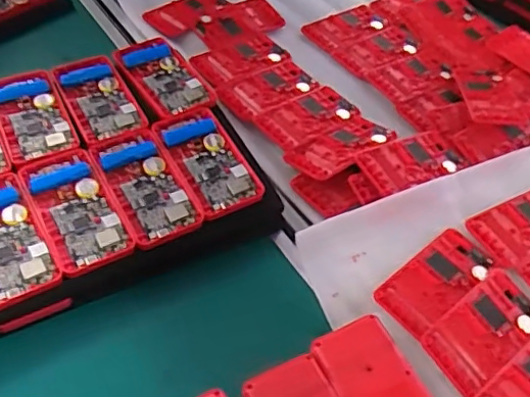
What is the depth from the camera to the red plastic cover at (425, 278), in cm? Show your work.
Opposite edges: (392, 317), (472, 243)
Actual span across the view ≈ 9.7 cm
Apparent span = √((472 - 392)² + (317 - 243)²) = 109 px
Focal length ≈ 580 px
Distance from the camera = focal length × actual span / apparent span = 580 × 9.7 / 109 = 51.6 cm
